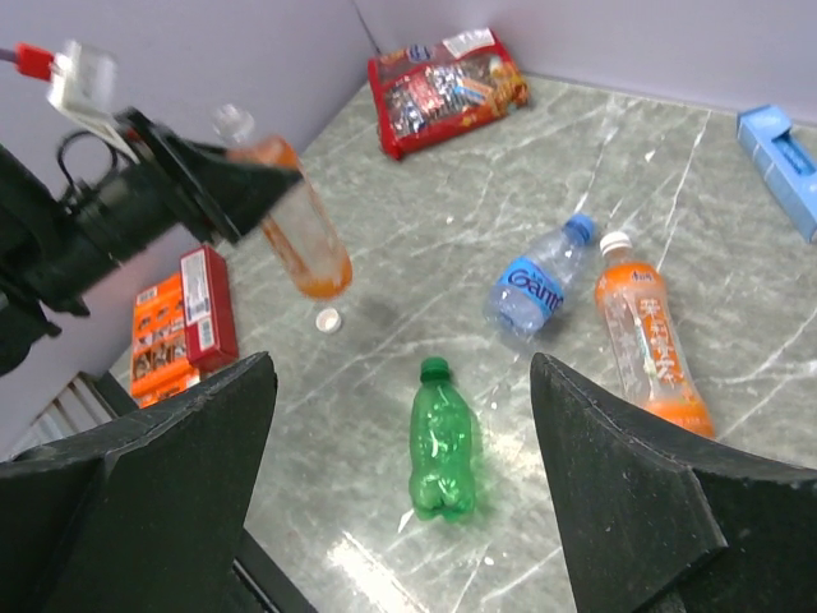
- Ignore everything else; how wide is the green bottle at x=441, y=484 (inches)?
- 2.3 inches
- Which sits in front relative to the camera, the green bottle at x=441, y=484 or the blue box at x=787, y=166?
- the green bottle
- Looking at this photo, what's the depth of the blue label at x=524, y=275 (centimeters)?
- 49.3 centimeters
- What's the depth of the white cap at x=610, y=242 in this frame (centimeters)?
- 50.9 centimeters
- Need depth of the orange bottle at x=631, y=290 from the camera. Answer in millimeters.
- 457 millimeters
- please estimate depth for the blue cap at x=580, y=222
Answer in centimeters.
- 54.8 centimeters
